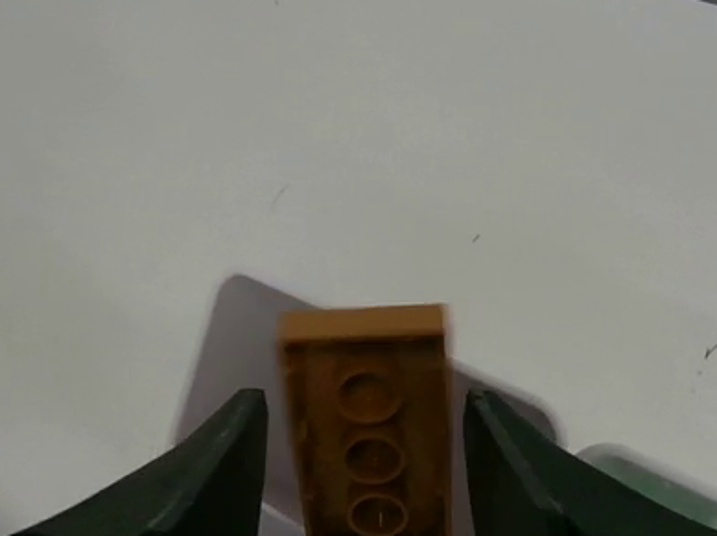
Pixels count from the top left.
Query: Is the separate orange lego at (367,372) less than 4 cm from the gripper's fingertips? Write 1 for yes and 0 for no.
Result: 1
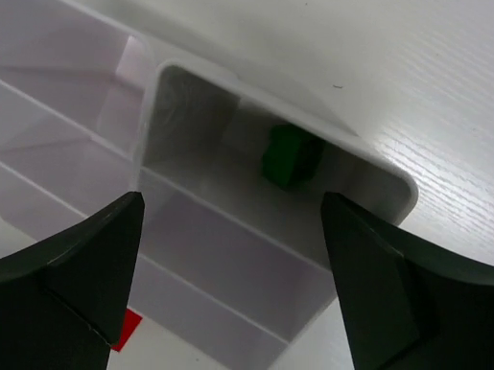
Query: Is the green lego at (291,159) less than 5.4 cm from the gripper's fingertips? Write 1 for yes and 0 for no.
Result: 0
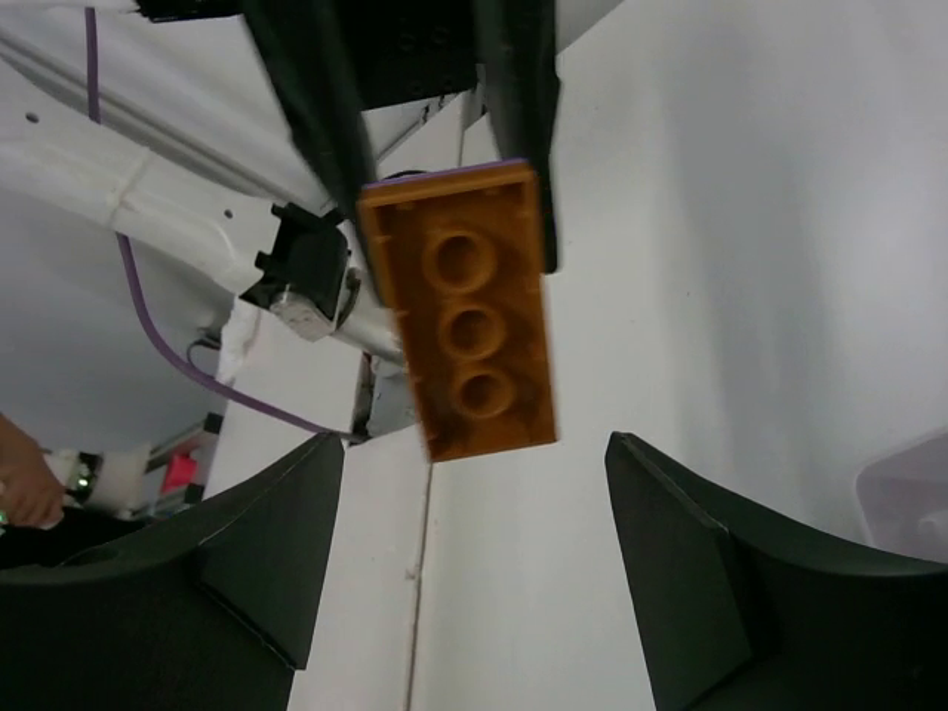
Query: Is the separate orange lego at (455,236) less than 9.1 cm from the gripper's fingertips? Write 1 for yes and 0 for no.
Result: 1
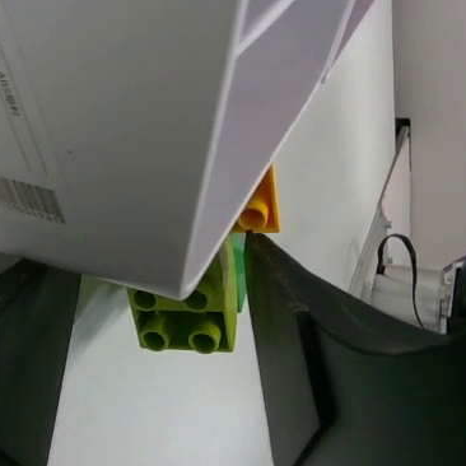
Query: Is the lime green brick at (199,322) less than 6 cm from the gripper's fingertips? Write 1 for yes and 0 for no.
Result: 1
